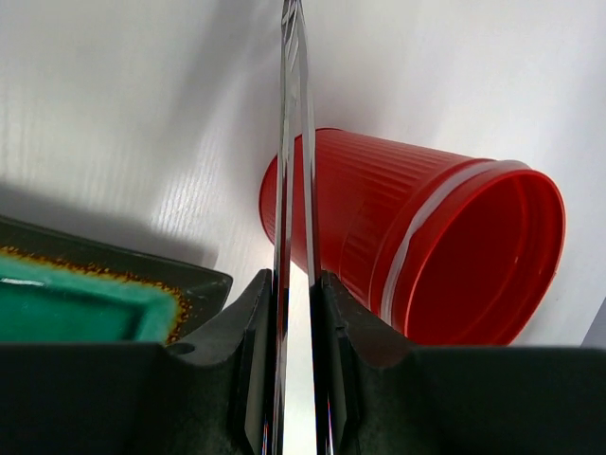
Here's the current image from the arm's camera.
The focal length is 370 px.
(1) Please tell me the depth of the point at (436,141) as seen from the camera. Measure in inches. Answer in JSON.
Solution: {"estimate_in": 12.9}
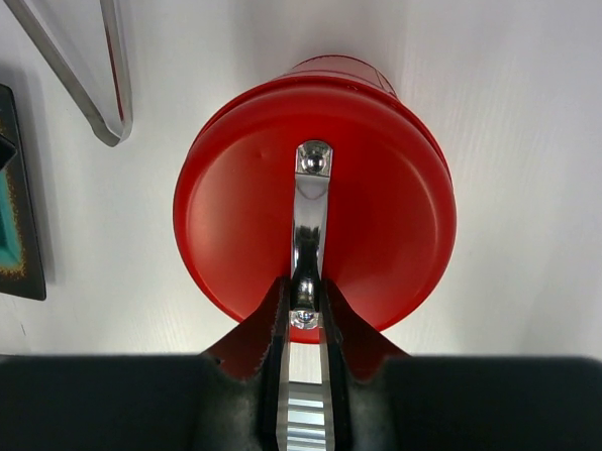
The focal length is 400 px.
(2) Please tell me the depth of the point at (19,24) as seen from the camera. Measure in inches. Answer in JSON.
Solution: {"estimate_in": 11.7}
